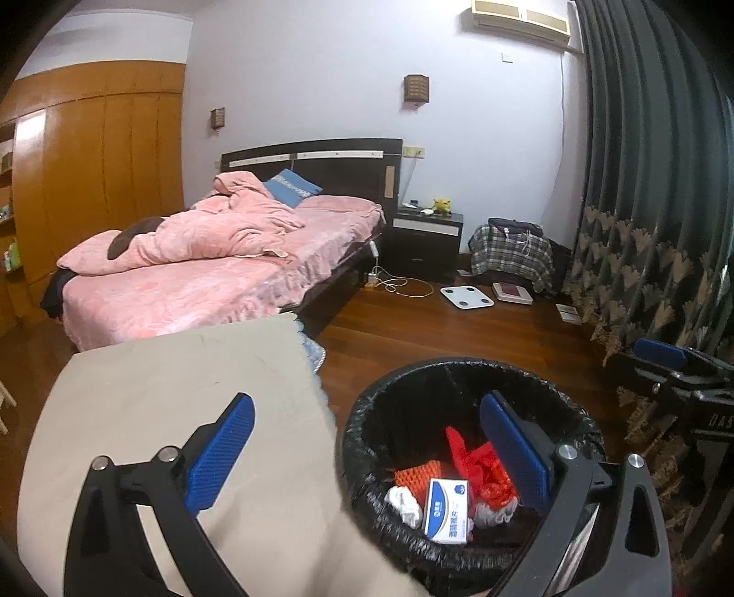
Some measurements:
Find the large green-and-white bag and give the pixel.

large green-and-white bag not found

Which one's nearer, the white-and-blue box or the surface at (525, 204)?

white-and-blue box

Give a pixel on the beige-covered table, and its distance along the optical axis in inches.

(184, 377), 15 inches

For this image, determine the depth of the surface at (507, 531). I need it in inches. A rough figure will do. Number only.

10

Report the point-to-point distance between the surface at (595, 201) and the surface at (138, 255). I need it in inches. A rough figure will do. Number only.

102

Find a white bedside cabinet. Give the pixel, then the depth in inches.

not in view

Estimate how far from the lens the dark nightstand is. I need it in inches. A rough figure will do. Number only.

73

